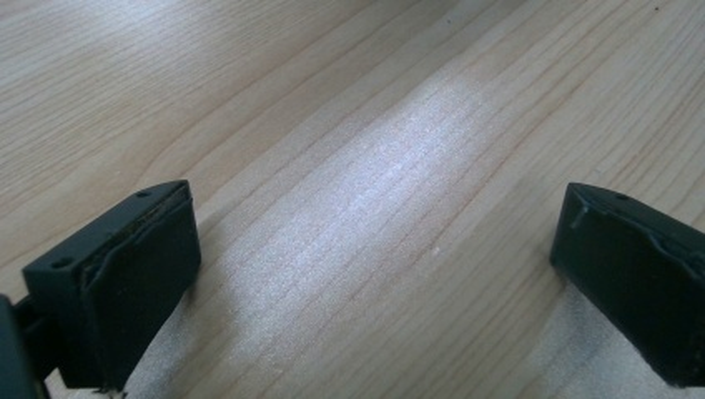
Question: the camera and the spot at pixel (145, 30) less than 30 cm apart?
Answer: yes

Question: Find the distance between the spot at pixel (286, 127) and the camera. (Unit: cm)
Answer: It's about 11.2 cm away.

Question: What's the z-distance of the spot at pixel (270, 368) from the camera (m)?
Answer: It's roughly 0.086 m from the lens.

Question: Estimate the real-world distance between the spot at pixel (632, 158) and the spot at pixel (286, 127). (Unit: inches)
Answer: ~4.2 in

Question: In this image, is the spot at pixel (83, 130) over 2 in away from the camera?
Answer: yes

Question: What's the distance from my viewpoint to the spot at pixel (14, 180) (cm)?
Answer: I'd say 10.3 cm.

